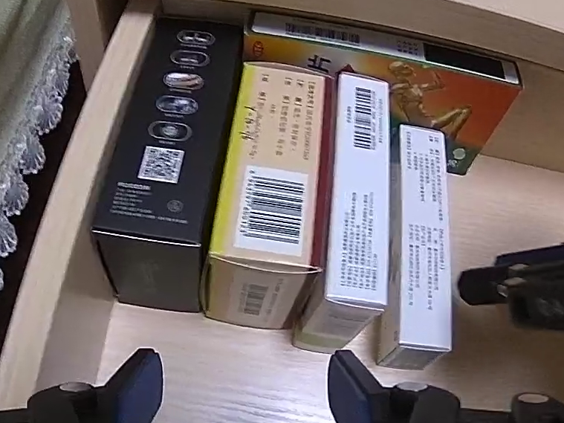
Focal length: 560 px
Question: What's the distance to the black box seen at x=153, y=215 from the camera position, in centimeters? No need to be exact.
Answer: approximately 22 centimeters

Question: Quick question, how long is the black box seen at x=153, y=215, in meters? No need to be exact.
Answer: approximately 0.14 meters

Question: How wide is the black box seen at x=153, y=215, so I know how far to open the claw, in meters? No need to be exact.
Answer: approximately 0.05 meters

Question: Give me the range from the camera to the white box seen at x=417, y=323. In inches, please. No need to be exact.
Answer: approximately 9 inches

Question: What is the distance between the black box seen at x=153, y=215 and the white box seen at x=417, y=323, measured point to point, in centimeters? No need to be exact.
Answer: approximately 12 centimeters

